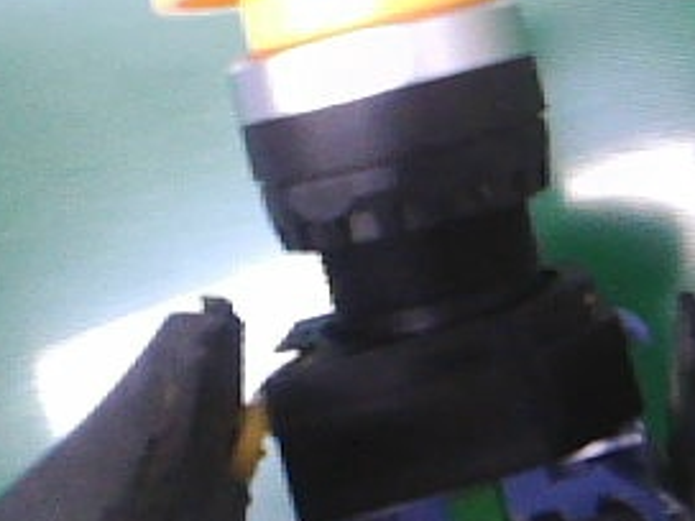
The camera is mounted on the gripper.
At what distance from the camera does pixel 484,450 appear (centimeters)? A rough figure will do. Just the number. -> 11
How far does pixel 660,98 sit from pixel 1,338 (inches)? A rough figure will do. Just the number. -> 5
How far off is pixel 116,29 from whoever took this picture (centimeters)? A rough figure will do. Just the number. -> 22
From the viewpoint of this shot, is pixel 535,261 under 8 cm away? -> no
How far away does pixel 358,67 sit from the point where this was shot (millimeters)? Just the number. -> 113
